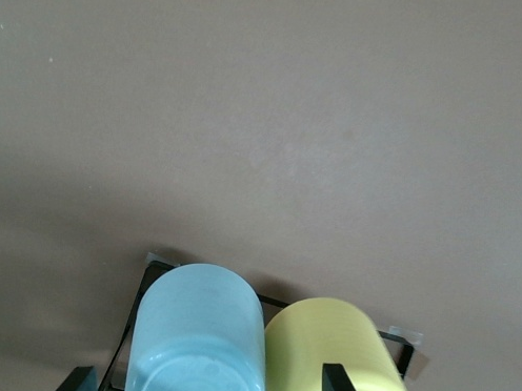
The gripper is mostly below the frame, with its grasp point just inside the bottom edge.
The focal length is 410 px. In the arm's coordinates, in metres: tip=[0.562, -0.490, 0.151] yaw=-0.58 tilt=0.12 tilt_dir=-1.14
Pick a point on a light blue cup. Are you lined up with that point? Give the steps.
Light blue cup: pixel (195, 378)
Where the gripper would land: (211, 375)
Error right in the picture ≈ -0.007 m
Error up in the picture ≈ -0.001 m
Picture right, in the arm's axes = (cos(yaw), sin(yaw)) = (cos(-0.58), sin(-0.58)) = (0.836, -0.548)
Picture up, in the arm's axes = (-sin(yaw), cos(yaw)) = (0.548, 0.836)
Move = error right * picture right + error up * picture up = -0.007 * (0.836, -0.548) + (-0.001) * (0.548, 0.836) = (-0.006, 0.003) m
Target = tip + move = (0.562, -0.490) + (-0.006, 0.003) = (0.556, -0.487) m
Distance to move = sqrt((-0.006)^2 + 0.003^2) = 0.007 m
Lined up (within 0.02 m)? 0.007 < 0.02, so yes
